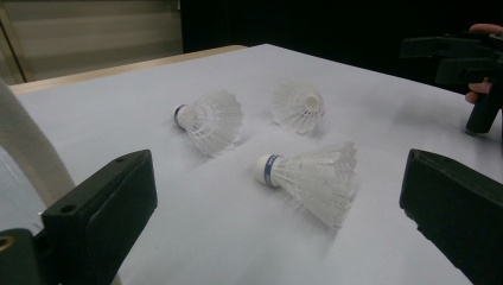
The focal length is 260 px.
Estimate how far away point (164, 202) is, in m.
0.196
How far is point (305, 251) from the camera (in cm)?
17.1
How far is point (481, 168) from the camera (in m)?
0.269
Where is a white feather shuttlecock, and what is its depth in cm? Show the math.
Pixel: (298, 100)
Edges: (272, 100), (323, 113)
Apparent size = sqrt((323 - 272)**2 + (113 - 100)**2) = 53 px
Real size ~ 6.6 cm
Distance = focal length * real size / apparent size = 260 * 6.6 / 53 = 32.4 cm
